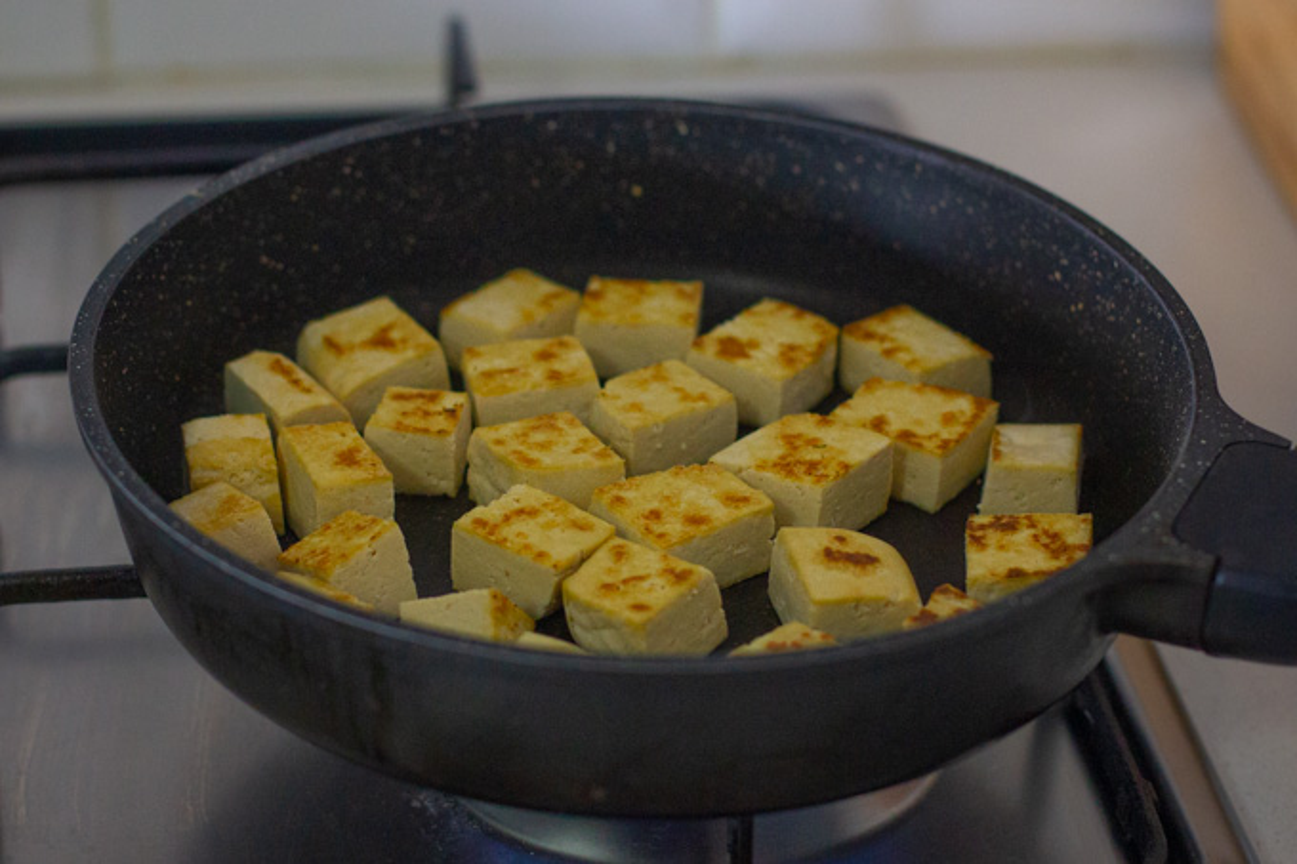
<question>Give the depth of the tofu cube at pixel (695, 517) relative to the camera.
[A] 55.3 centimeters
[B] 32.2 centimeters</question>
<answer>A</answer>
